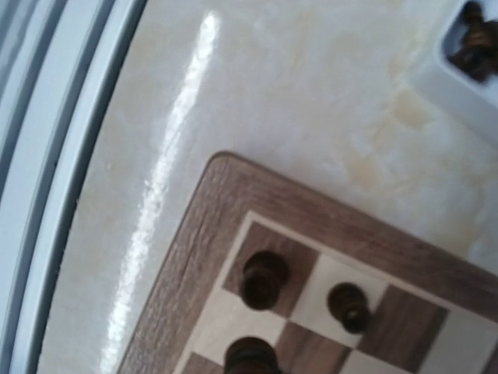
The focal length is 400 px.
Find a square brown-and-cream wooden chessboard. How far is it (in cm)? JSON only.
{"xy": [433, 303], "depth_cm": 15.0}
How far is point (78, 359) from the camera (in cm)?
19.1
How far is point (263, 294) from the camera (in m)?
0.126
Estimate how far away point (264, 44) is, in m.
0.185
